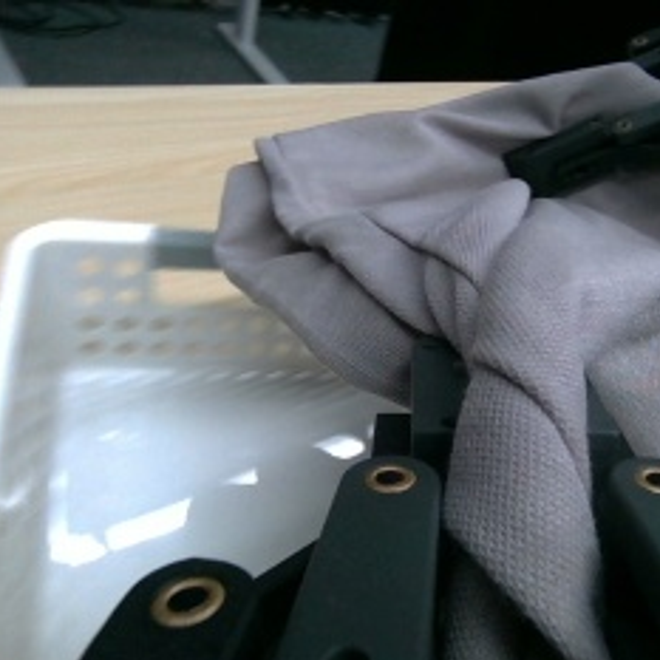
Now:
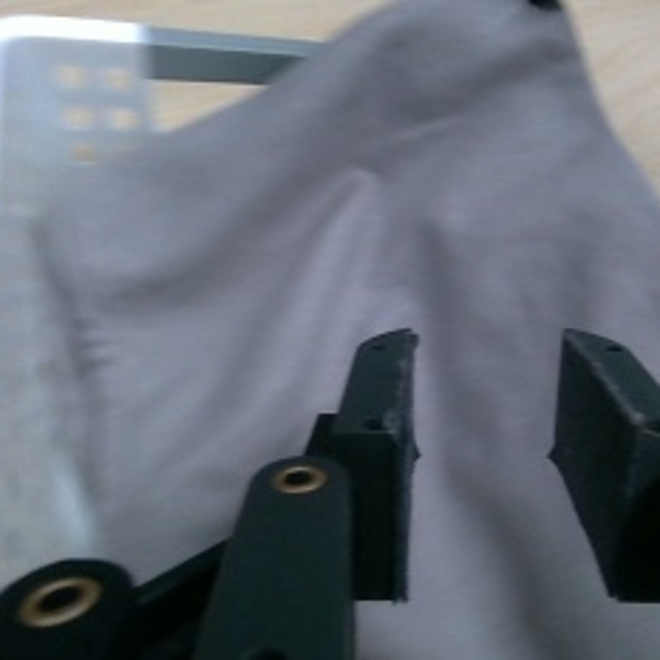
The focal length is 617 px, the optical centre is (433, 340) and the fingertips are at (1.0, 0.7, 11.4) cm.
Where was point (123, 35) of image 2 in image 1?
[137, 236]
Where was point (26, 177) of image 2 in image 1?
[43, 340]
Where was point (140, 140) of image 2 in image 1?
[144, 313]
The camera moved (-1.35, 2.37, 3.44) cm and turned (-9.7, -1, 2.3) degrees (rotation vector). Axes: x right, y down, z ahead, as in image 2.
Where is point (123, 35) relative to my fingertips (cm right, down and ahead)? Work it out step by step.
In image 1: (137, 236)
Lens distortion: small
Without the rotation = (137, 236) rotated by (9.7, 1, -2.3) degrees = (132, 138)
Shift in y = 138 - 35 = 103 px
Pixels from centre = 138 - 340 = -202 px
Depth = (focal length × move down - pixels from centre × move ahead) / shift = (617 × 2.37 - (-202) × 3.44) / 103 = (1462.29 - (-694.88)) / 103 = 2157.17 / 103 = 20.9 cm
Right of the camera ≈ -10.6 cm
Down from the camera ≈ -10.4 cm
Offset = (right, down, depth) - fingertips = (-10.6, -10.4, 20.9) - (1.0, 0.7, 11.4) = (-11.6, -11.1, 9.5) cm
Between the fingers? no
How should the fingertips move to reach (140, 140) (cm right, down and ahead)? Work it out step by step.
In image 1: (144, 313)
Lens distortion: small
Without the rotation = (144, 313) rotated by (9.7, 1, -2.3) degrees = (148, 219)
Shift in y = 219 - 140 = 79 px
Pixels from centre = 219 - 340 = -121 px
Depth = (focal length × move down - pixels from centre × move ahead) / shift = (617 × 2.37 - (-121) × 3.44) / 79 = (1462.29 - (-416.24)) / 79 = 1878.53 / 79 = 23.8 cm
Right of the camera = (x - centre x) × depth / focal length = (140 - 433) × 23.8 / 617 = -11.3 cm
Down from the camera = (y - centre y) × depth / focal length = (140 - 340) × 23.8 / 617 = -7.7 cm
Offset = (right, down, depth) - fingertips = (-11.3, -7.7, 23.8) - (1.0, 0.7, 11.4) = (-12.3, -8.4, 12.4) cm
Between the fingers? no
